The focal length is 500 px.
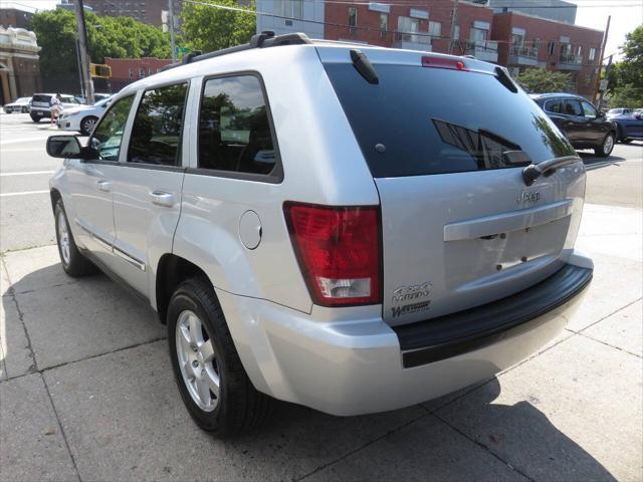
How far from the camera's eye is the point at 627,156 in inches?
674

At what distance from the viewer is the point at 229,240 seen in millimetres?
2158

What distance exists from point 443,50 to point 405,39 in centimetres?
620

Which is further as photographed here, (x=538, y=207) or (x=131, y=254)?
(x=131, y=254)

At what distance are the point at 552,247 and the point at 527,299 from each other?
385 mm

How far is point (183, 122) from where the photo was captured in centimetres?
270

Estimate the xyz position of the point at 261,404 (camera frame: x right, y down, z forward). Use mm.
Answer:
(-280, 763, 2332)

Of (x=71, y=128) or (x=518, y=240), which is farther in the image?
(x=71, y=128)

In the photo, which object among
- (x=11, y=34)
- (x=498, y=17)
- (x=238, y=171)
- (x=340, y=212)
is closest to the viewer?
(x=340, y=212)

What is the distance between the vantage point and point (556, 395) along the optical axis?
3008mm

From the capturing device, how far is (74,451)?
8.05 ft

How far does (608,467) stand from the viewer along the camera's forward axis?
2422 millimetres

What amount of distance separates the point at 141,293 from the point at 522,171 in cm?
237

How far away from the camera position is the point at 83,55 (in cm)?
2539

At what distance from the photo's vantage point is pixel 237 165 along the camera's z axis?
225 cm

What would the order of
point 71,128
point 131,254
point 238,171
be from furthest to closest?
point 71,128, point 131,254, point 238,171

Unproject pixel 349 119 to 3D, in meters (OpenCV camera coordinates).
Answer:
(0.11, -0.47, 1.94)

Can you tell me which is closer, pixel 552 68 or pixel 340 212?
pixel 340 212

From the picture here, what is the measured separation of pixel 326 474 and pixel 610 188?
10681 millimetres

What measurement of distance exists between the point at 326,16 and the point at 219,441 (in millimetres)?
40936

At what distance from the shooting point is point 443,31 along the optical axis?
149ft

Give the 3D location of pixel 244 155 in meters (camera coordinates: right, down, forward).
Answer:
(-0.34, -0.38, 2.23)

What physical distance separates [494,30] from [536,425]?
186ft
